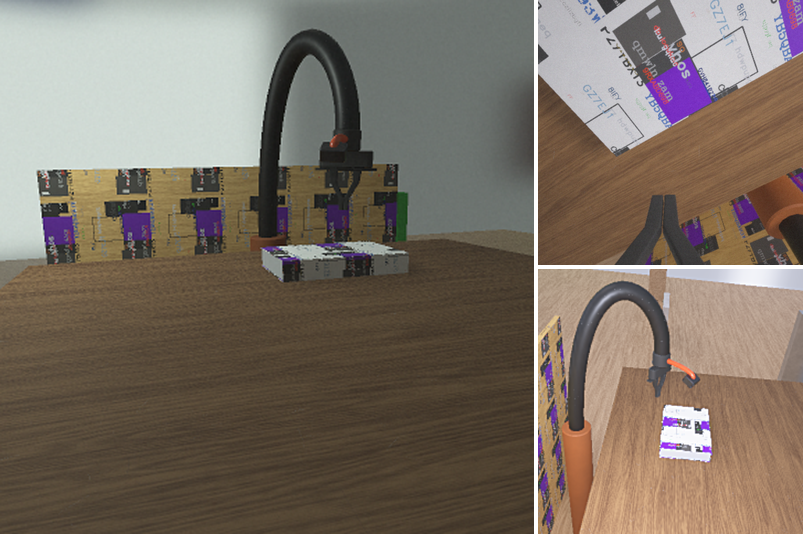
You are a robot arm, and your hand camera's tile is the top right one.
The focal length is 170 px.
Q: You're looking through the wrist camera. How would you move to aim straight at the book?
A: 5 mm left and 98 mm up.
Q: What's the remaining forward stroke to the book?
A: 64 mm.
